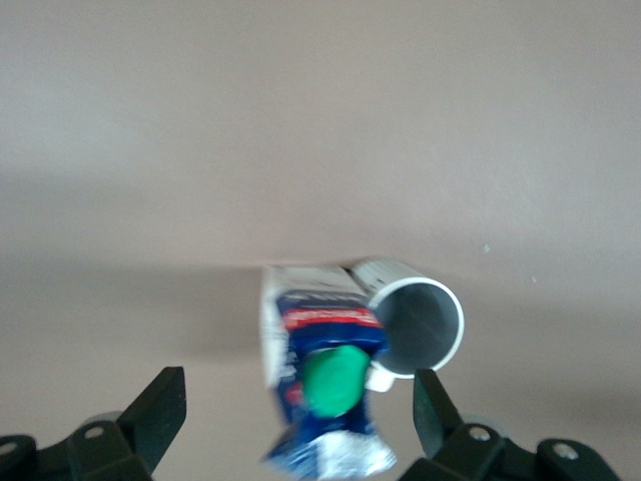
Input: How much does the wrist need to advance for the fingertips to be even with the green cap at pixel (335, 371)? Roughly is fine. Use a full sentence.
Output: To be level with the green cap at pixel (335, 371), the gripper must still advance 55 mm.
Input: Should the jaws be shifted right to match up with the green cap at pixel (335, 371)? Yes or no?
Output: Yes
